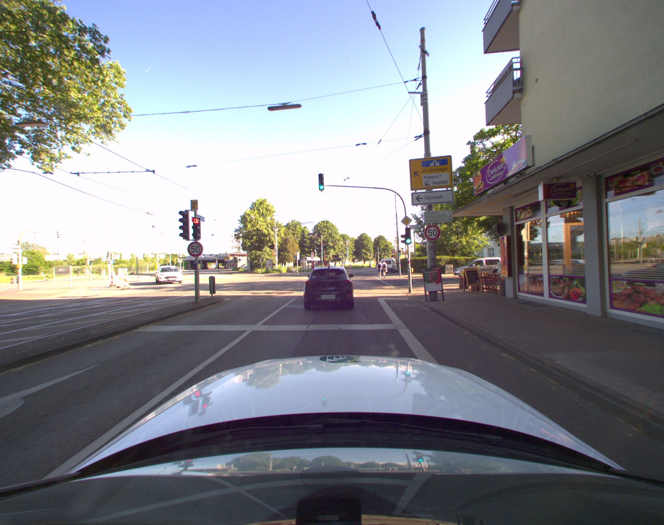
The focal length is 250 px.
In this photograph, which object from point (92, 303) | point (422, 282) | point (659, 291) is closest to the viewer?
point (659, 291)

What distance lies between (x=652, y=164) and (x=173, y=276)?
27739 millimetres

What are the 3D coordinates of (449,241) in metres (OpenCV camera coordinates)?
(13.01, -2.18, 28.56)

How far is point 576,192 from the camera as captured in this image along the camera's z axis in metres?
6.14

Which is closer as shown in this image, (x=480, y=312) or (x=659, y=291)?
(x=659, y=291)

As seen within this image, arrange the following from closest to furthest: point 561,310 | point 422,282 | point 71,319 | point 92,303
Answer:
point 561,310
point 71,319
point 92,303
point 422,282

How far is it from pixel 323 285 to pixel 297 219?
6351 cm

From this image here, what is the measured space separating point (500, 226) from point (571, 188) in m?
3.23

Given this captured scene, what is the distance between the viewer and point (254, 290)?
15.0 meters

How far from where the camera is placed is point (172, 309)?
8145 mm

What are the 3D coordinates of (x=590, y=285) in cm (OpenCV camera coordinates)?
(584, 56, 570)

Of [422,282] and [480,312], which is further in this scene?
[422,282]

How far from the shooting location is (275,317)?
7.15 meters

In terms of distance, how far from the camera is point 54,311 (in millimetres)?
8979

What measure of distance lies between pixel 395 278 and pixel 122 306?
1923 cm

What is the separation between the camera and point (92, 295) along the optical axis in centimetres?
1472

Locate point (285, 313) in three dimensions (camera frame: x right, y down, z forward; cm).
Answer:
(-159, 159, 768)

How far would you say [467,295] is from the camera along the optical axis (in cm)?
1009

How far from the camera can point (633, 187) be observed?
16.0 ft

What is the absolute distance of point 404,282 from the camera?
19014 millimetres

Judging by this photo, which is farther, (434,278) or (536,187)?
(434,278)

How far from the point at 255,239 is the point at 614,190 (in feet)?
165

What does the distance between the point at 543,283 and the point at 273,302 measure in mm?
9066
